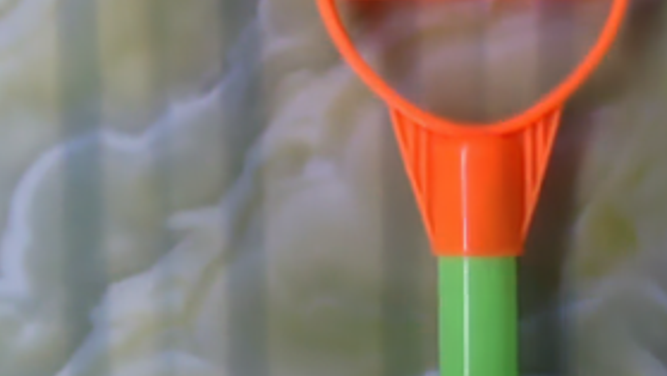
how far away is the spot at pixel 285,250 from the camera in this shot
Approximately 280 millimetres
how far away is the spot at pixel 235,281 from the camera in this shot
Approximately 283 millimetres
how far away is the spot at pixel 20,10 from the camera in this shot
Approximately 286 millimetres
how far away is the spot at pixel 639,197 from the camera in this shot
Approximately 266 millimetres
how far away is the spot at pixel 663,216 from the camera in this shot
Approximately 265 millimetres
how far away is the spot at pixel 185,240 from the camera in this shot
Approximately 284 millimetres
